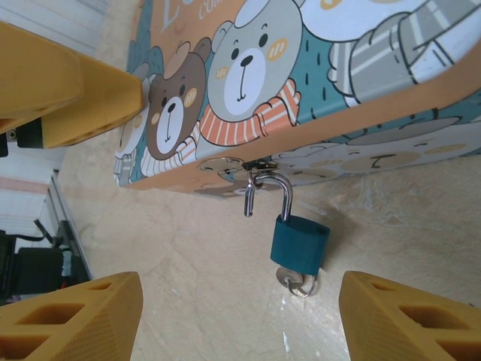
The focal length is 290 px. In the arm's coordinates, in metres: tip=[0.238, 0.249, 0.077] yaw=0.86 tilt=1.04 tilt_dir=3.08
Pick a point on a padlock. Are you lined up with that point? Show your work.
Padlock: at (301, 244)
Where the gripper would land if lowered vertically: (341, 284)
Offset right in the picture ≈ -0.005 m
Offset up in the picture ≈ 0.017 m
Picture right, in the arm's axes = (cos(yaw), sin(yaw)) = (cos(0.86), sin(0.86)) = (0.652, 0.758)
Picture up, in the arm's axes = (-sin(yaw), cos(yaw)) = (-0.758, 0.652)
Move = offset right · picture right + offset up · picture up = -0.005 · (0.652, 0.758) + 0.017 · (-0.758, 0.652) = (-0.016, 0.007) m
Goal = tip + move = (0.238, 0.249) + (-0.016, 0.007) = (0.222, 0.256) m
Length of the move = √((-0.016)² + 0.007²) = 0.017 m
Lined up (within 0.02 m)? 0.017 < 0.02, so yes
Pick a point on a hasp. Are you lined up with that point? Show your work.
Hasp: at (239, 166)
Where the gripper would land if lowered vertically: (341, 284)
Offset right in the picture ≈ -0.005 m
Offset up in the picture ≈ 0.044 m
Picture right, in the arm's axes = (cos(yaw), sin(yaw)) = (cos(0.86), sin(0.86)) = (0.652, 0.758)
Picture up, in the arm's axes = (-sin(yaw), cos(yaw)) = (-0.758, 0.652)
Move = offset right · picture right + offset up · picture up = -0.005 · (0.652, 0.758) + 0.044 · (-0.758, 0.652) = (-0.037, 0.025) m
Goal = tip + move = (0.238, 0.249) + (-0.037, 0.025) = (0.201, 0.274) m
Length of the move = √((-0.037)² + 0.025²) = 0.045 m
Lined up (within 0.02 m)? 0.045 ≥ 0.02, so no
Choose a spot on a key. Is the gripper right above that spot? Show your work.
Key: at (297, 283)
Where the gripper would land if lowered vertically: (341, 284)
Offset right in the picture ≈ -0.024 m
Offset up in the picture ≈ -0.001 m
Picture right, in the arm's axes = (cos(yaw), sin(yaw)) = (cos(0.86), sin(0.86)) = (0.652, 0.758)
Picture up, in the arm's axes = (-sin(yaw), cos(yaw)) = (-0.758, 0.652)
Move = offset right · picture right + offset up · picture up = -0.024 · (0.652, 0.758) + (-0.001) · (-0.758, 0.652) = (-0.015, -0.019) m
Goal = tip + move = (0.238, 0.249) + (-0.015, -0.019) = (0.223, 0.230) m
Length of the move = √((-0.015)² + (-0.019)²) = 0.024 m
Lined up (within 0.02 m)? 0.024 ≥ 0.02, so no
